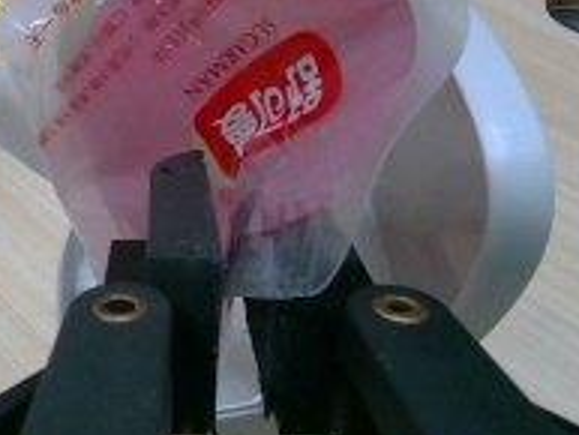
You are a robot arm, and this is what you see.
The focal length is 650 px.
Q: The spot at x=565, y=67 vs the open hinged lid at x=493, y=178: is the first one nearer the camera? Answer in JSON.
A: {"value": false}
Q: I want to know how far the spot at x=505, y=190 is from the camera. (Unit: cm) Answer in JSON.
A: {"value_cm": 11.5}
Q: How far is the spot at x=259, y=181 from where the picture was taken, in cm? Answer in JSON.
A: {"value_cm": 9.4}
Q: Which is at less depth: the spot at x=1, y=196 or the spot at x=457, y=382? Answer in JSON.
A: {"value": "spot at x=457, y=382"}
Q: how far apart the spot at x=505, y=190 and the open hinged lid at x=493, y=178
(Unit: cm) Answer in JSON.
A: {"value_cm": 0.3}
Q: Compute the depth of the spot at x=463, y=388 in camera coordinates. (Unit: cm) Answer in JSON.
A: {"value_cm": 6.5}
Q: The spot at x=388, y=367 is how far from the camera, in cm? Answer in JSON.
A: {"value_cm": 6.7}
